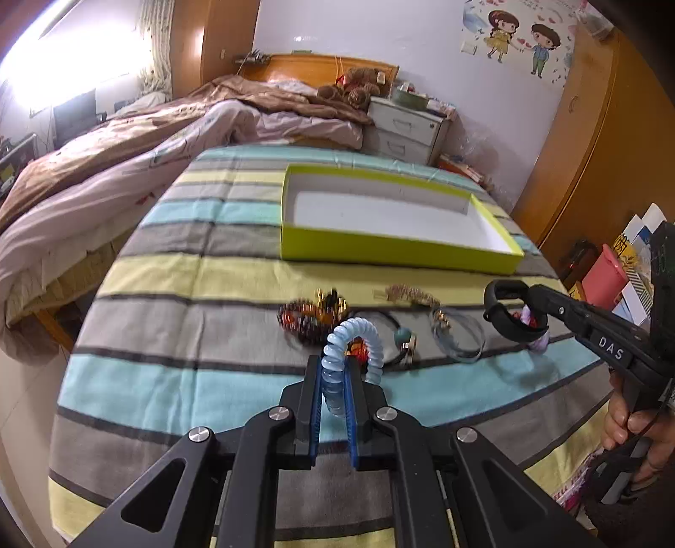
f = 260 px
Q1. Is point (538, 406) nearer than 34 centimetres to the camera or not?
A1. Yes.

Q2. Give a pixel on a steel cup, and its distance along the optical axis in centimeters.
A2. I don't see a steel cup.

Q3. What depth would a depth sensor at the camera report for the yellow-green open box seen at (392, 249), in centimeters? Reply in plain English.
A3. In this image, the depth of the yellow-green open box seen at (392, 249) is roughly 22.7 centimetres.

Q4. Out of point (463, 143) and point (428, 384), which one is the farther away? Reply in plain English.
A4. Depth comparison of point (463, 143) and point (428, 384): the farther is point (463, 143).

